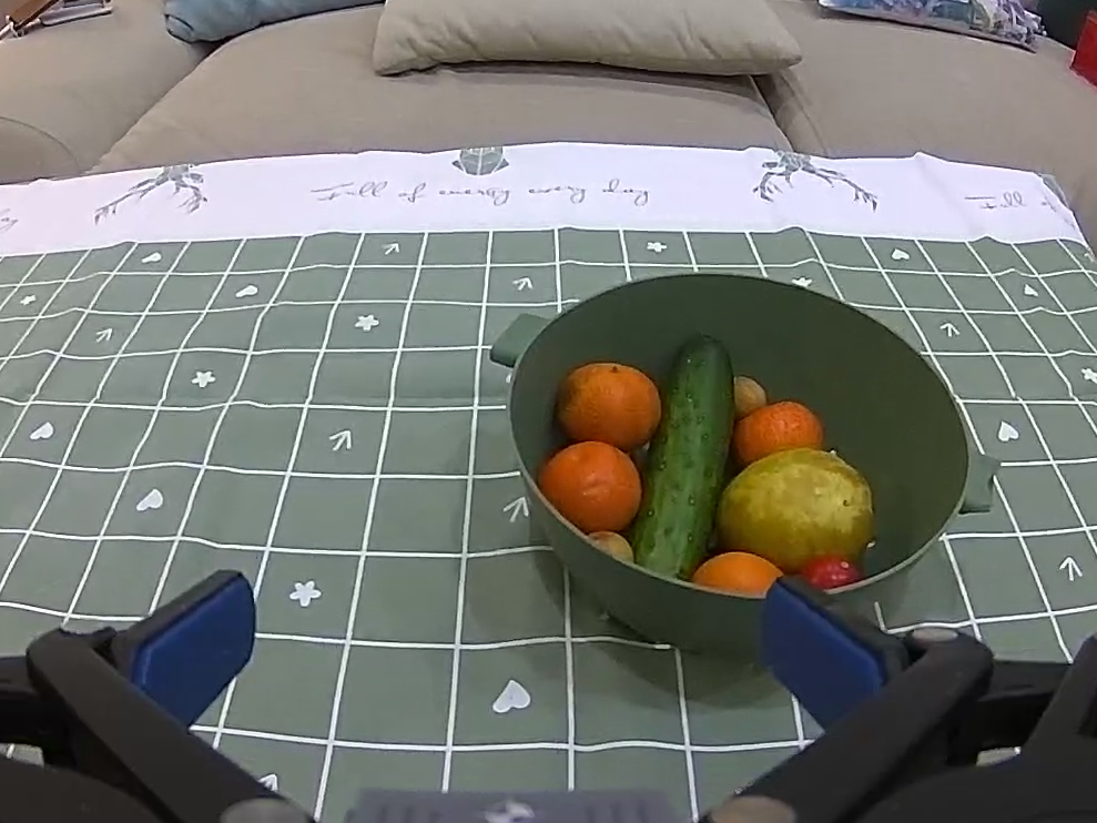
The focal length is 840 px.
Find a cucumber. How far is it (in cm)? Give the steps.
Location: (686, 464)
Edges: (650, 449), (726, 464)
Span in pixels = sqrt((726 - 650)**2 + (464 - 449)**2) = 77 px
True span ~ 3.5 cm
Distance = focal length * true span / span in pixels = 840 * 3.5 / 77 = 38.2 cm
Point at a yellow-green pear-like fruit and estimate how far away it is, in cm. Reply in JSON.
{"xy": [796, 508], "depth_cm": 32.1}
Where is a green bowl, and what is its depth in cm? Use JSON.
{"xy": [902, 414], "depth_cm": 36.0}
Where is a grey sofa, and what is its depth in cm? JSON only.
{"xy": [525, 103], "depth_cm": 78.5}
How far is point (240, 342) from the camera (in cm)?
50.9
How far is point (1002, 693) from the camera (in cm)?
7.7
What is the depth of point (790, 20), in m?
0.98
